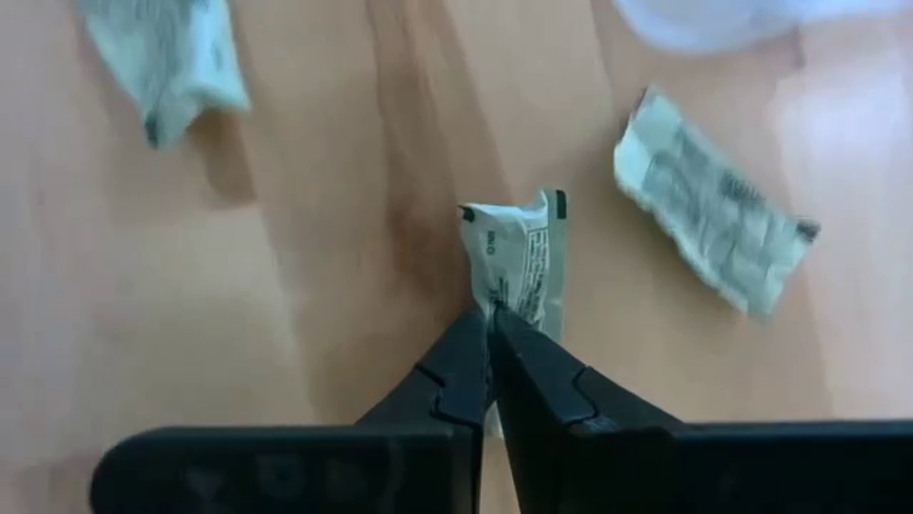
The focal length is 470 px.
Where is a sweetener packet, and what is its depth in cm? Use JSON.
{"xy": [524, 264], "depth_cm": 10.4}
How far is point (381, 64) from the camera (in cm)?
10.7
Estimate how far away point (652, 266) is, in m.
0.118
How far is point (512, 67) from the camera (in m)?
0.112
